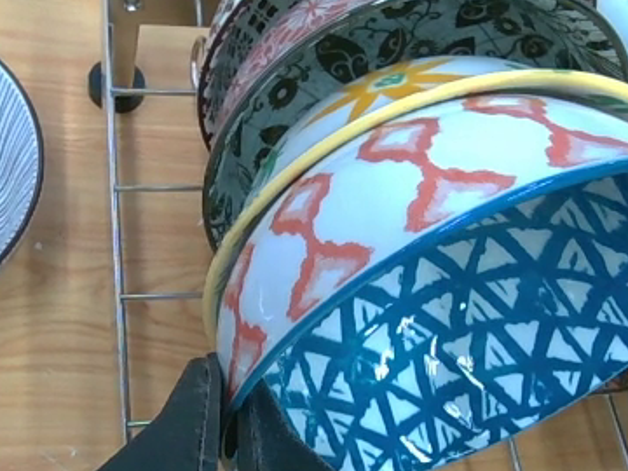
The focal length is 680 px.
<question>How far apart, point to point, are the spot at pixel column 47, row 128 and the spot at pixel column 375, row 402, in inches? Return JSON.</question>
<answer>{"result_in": 7.0}</answer>
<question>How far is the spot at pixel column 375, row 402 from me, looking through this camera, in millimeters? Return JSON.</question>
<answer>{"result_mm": 171}</answer>
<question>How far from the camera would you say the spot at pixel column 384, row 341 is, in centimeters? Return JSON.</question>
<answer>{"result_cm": 17.5}</answer>
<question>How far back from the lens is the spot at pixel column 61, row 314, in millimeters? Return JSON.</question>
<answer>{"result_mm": 234}</answer>
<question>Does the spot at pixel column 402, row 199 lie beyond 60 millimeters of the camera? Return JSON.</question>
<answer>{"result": true}</answer>
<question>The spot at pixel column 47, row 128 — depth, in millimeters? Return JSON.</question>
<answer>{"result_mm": 269}</answer>
